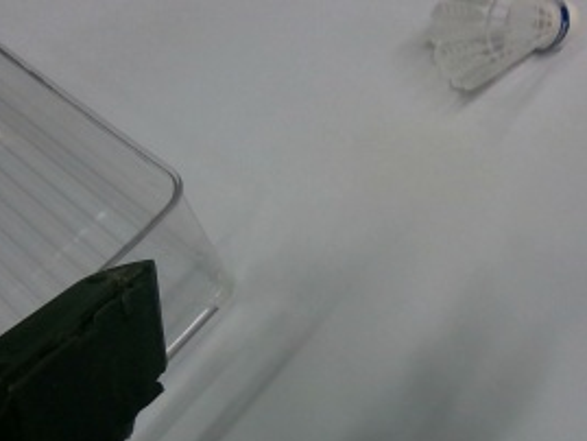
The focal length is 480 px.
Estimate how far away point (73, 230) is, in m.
0.230
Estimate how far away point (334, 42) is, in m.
0.288
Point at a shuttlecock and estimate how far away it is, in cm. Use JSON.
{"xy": [494, 33], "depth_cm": 27.5}
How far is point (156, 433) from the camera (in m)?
0.188
